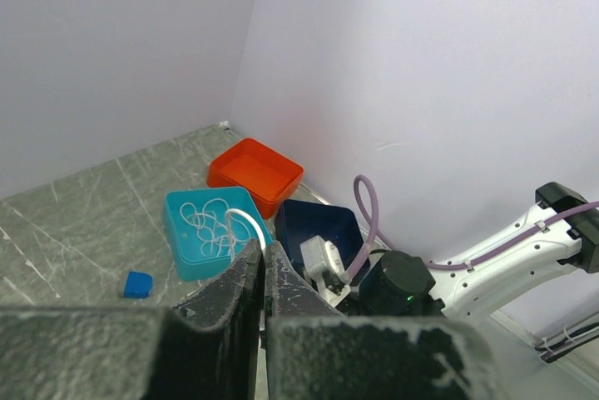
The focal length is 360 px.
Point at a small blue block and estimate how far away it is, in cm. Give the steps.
Pixel: (140, 281)
Edges: (125, 284), (152, 284)
Size in pixels = 152 − 125 = 27 px
Actual size ≈ 4.4 cm
Distance from the camera = focal length × actual size / size in pixels = 360 × 4.4 / 27 = 58.7 cm
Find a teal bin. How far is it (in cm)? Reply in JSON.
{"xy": [194, 249], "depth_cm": 72.0}
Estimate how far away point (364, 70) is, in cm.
80.3
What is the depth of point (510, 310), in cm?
82.9
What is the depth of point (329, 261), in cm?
36.4
